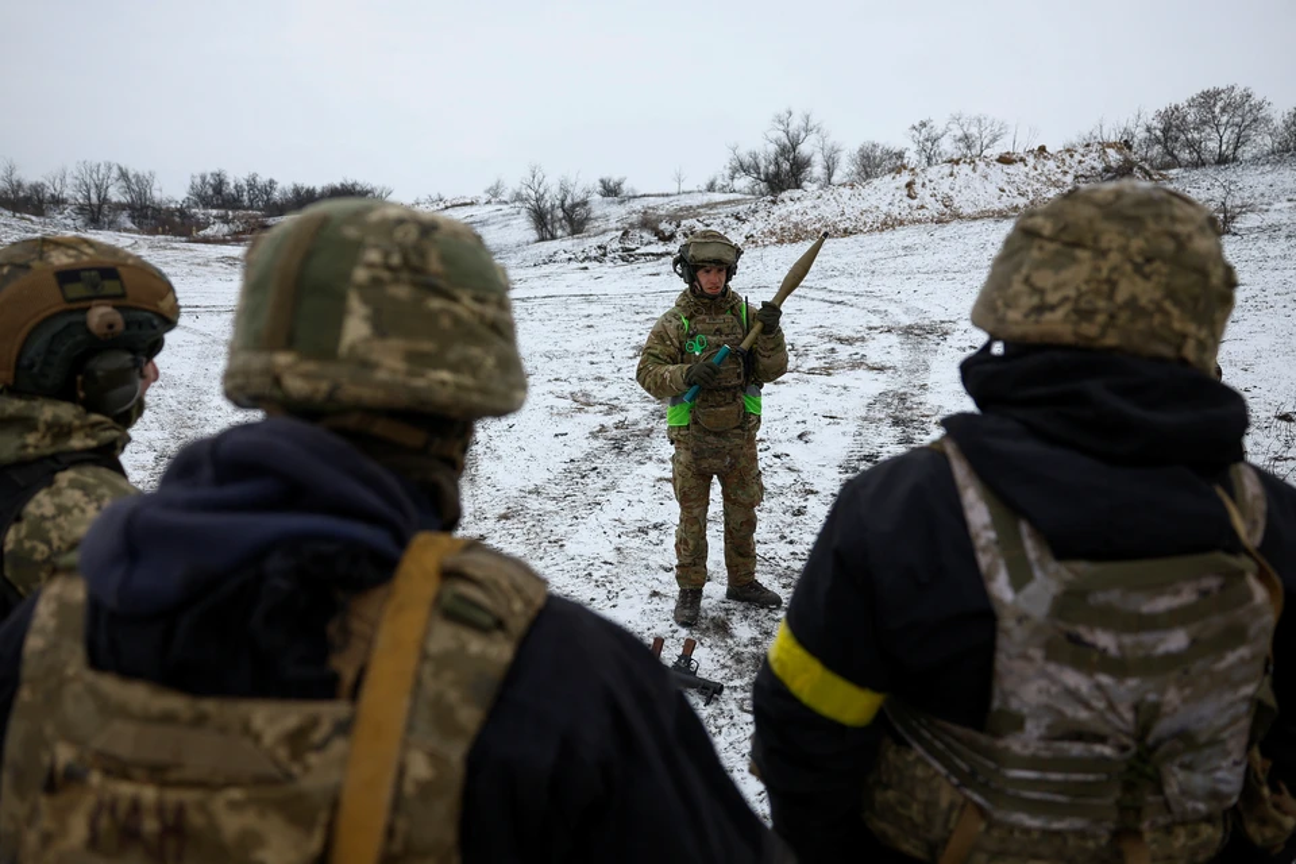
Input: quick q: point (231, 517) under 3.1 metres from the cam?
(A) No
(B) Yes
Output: (B)
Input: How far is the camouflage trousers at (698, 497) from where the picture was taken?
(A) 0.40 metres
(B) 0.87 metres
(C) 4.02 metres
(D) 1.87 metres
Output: (C)
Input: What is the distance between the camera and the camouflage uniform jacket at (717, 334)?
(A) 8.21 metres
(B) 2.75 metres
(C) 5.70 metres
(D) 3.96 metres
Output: (D)
